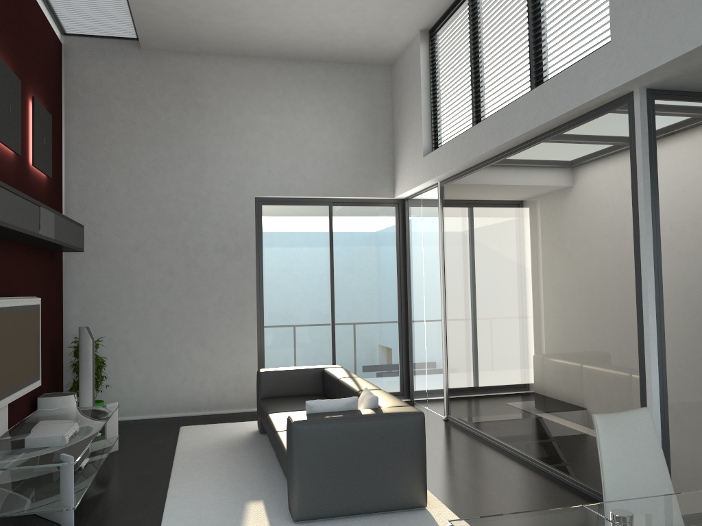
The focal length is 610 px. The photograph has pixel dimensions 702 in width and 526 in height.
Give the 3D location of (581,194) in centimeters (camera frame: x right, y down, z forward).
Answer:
(165, -49, 434)

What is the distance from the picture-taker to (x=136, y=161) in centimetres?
740

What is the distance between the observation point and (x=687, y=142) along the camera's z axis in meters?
3.82

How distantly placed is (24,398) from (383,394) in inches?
133

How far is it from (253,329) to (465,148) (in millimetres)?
3498

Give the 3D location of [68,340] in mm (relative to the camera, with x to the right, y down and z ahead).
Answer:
(-3307, 912, 7127)

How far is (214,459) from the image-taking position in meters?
5.40

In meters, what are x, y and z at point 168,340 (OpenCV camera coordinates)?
(-2.22, 0.95, 7.39)

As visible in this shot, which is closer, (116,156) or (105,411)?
(105,411)

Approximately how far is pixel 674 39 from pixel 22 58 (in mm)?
5420

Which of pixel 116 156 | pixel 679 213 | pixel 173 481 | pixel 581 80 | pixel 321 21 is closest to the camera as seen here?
pixel 679 213

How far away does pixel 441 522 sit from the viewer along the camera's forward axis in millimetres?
3843

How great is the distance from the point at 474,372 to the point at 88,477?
3.61 m

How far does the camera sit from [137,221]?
7.37 metres

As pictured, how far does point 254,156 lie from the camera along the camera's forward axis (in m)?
7.73

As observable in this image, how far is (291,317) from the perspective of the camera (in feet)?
25.7

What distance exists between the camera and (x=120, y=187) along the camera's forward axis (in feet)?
24.1

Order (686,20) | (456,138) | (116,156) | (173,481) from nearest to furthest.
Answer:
(686,20)
(173,481)
(456,138)
(116,156)

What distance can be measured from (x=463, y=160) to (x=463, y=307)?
1529mm

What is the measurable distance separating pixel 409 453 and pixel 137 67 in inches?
230

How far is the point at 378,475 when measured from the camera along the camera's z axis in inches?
157

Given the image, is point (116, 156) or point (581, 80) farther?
point (116, 156)

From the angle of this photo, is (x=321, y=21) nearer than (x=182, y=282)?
Yes
